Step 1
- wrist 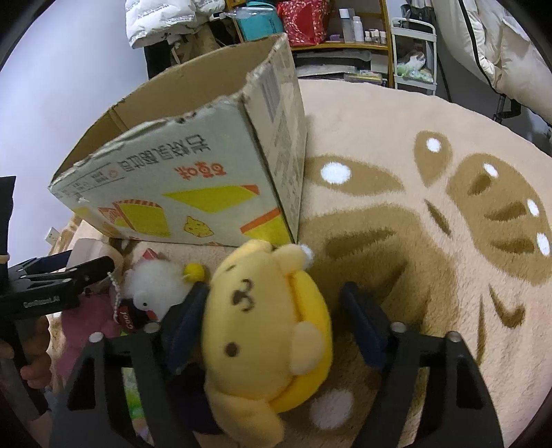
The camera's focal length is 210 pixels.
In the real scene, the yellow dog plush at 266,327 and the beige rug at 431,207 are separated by 15.0 centimeters, point to point.
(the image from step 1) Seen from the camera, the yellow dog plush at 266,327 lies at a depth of 7.8 centimeters.
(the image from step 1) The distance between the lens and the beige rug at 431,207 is 13.5 centimeters.
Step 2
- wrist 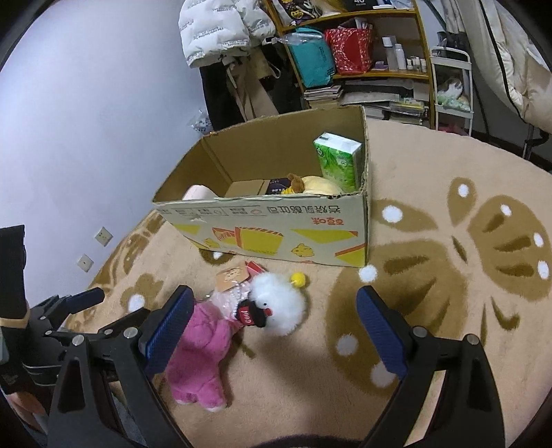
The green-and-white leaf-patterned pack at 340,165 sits 22.3 centimeters from the camera.
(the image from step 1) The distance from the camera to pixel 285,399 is 6.9 centimeters.
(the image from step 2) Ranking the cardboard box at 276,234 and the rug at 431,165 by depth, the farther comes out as the rug.
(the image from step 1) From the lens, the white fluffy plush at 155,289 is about 10.9 centimeters away.
